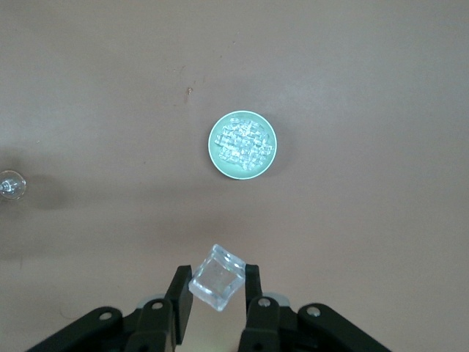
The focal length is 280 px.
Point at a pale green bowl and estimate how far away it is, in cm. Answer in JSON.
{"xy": [231, 170], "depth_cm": 58.7}
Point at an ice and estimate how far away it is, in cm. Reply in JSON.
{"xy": [220, 275], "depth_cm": 17.0}
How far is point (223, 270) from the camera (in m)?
0.17
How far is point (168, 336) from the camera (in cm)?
9.4
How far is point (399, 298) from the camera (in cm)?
64.8
